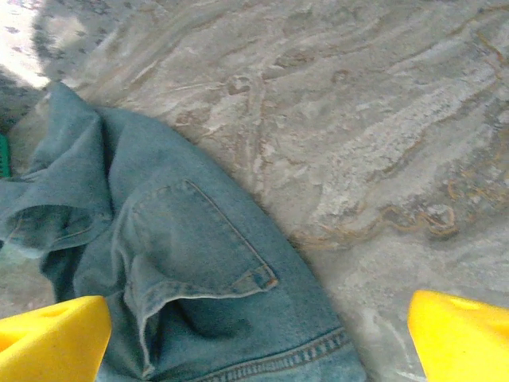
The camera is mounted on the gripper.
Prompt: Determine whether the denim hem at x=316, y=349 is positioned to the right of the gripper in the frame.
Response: Yes.

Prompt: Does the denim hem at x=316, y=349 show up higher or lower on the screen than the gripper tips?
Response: Lower.

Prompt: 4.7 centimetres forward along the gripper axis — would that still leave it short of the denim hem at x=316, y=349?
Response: Yes.

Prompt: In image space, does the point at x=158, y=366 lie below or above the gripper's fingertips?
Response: Below.

